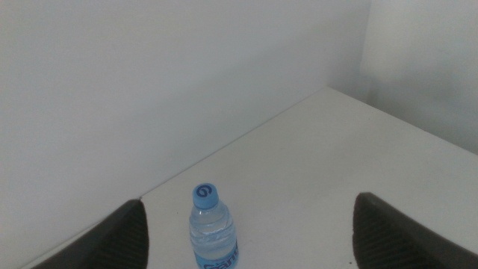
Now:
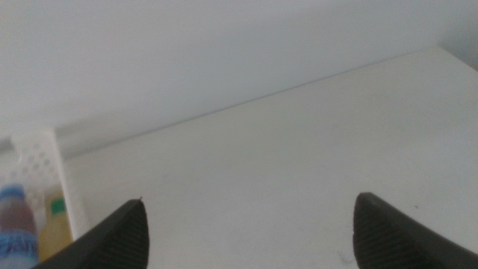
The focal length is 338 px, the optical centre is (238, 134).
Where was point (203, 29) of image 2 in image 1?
[87, 134]
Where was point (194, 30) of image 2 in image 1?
[76, 137]
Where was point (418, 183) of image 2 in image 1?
[344, 238]
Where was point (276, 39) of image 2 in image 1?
[173, 124]
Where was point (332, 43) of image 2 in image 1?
[231, 113]
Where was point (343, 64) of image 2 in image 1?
[248, 129]
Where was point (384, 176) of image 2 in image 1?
[311, 239]
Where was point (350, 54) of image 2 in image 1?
[251, 119]
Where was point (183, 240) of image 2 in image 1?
out of view
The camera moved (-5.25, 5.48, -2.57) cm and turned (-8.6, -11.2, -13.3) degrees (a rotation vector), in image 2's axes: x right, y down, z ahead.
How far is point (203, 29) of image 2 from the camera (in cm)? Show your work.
Match in image 1: (87, 134)
Lens distortion: small
Corrected for the turn = (87, 134) rotated by (8.6, 11.2, 13.3) degrees = (168, 59)
Shift in x = 168 - 203 = -35 px
Pixels from centre = 168 - 238 = -70 px
Depth = (focal length · move right - pixels from centre · move ahead) / shift = (338 · (-5.25) - (-70) · (-2.57)) / (-35) = (-1774.5 - 179.9) / (-35) = -1954.4 / (-35) = 55.8 cm
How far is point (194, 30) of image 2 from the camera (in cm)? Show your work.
Match in image 1: (76, 137)
Lens distortion: small
Corrected for the turn = (76, 137) rotated by (8.6, 11.2, 13.3) degrees = (158, 60)
Shift in x = 158 - 194 = -36 px
Pixels from centre = 158 - 238 = -80 px
Depth = (focal length · move right - pixels from centre · move ahead) / shift = (338 · (-5.25) - (-80) · (-2.57)) / (-36) = (-1774.5 - 205.6) / (-36) = -1980.1 / (-36) = 55.0 cm
